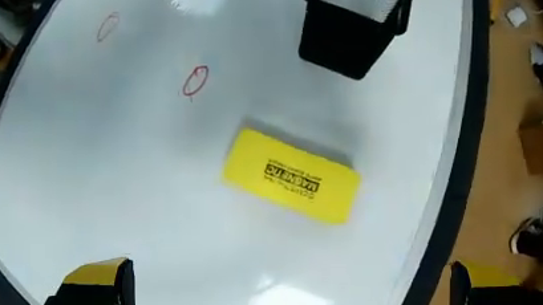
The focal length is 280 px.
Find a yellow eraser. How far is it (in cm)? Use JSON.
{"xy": [278, 171], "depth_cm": 22.8}
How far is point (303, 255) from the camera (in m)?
0.240
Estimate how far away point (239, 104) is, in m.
0.261
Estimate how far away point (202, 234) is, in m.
0.238
